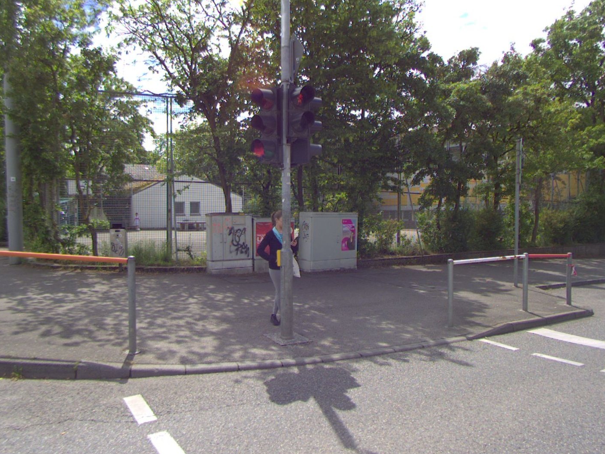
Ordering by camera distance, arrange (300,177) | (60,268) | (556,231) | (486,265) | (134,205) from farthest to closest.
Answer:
(134,205) > (556,231) > (486,265) > (300,177) > (60,268)

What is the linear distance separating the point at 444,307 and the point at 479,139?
11524 millimetres

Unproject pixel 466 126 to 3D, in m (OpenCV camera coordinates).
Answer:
(5.84, -3.47, 15.86)

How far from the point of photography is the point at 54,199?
9.78m

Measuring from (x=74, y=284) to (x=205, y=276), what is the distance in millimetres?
2645

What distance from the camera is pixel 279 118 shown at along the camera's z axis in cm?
514

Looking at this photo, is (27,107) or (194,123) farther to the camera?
(194,123)

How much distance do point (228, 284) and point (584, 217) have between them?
21748 mm

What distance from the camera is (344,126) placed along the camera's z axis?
9.87 m

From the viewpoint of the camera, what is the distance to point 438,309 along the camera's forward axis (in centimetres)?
707

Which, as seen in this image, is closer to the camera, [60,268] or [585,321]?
[585,321]

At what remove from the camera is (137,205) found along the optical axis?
35.8m

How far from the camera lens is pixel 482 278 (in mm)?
10899

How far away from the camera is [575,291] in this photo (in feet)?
33.8

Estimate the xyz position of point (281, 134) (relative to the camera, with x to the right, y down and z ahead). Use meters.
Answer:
(-0.27, -1.08, 5.16)

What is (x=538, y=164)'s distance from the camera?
791 inches

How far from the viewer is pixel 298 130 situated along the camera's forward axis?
16.8 ft

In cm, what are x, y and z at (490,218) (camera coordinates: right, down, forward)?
(754, -31, 1793)

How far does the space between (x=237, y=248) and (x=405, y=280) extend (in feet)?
13.0

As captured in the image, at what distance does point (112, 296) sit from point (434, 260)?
1075 centimetres

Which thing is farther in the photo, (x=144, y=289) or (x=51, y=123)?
(x=51, y=123)

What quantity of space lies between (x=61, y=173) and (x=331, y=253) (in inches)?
284

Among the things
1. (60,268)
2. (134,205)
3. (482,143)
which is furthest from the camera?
(134,205)
